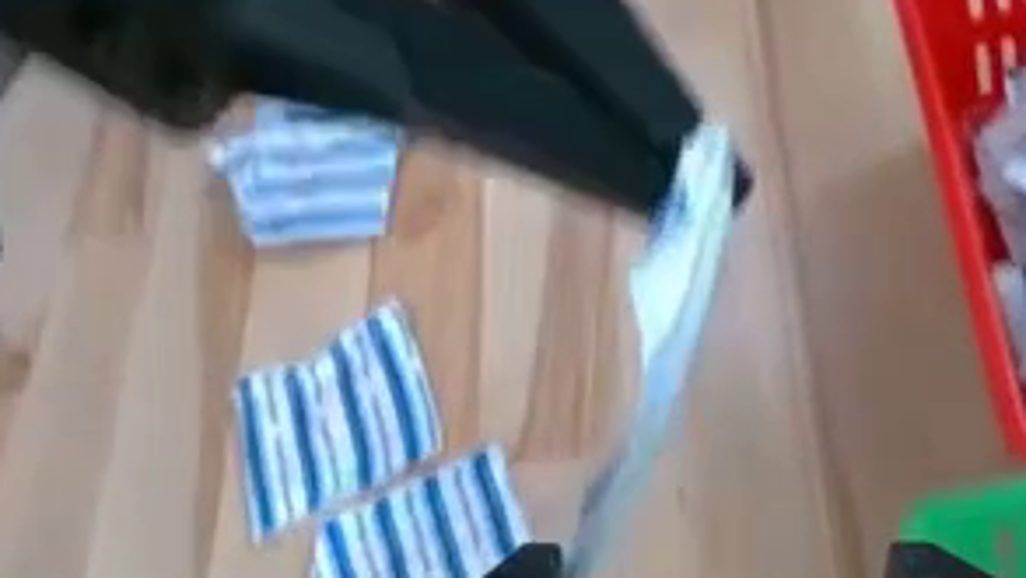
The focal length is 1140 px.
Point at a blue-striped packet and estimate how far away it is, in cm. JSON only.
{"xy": [334, 411], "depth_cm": 35.1}
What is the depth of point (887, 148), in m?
0.334
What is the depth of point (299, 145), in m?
0.408
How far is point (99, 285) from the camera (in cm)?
41.5
